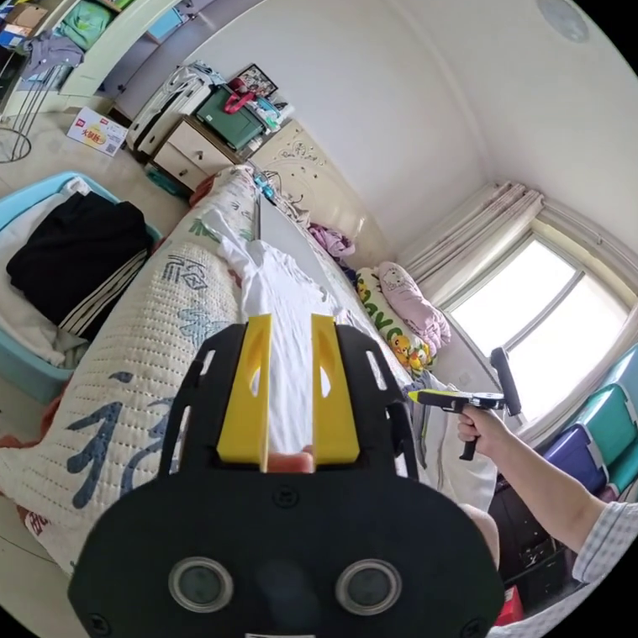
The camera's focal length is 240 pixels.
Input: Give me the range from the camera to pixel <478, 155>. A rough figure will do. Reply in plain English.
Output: Pixel <478, 155> is at a depth of 211 cm.
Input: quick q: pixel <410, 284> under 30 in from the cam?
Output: Nope.
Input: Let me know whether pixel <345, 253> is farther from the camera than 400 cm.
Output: Nope.
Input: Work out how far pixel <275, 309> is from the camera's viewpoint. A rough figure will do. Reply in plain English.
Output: From where the picture was taken, pixel <275, 309> is about 39 cm away.
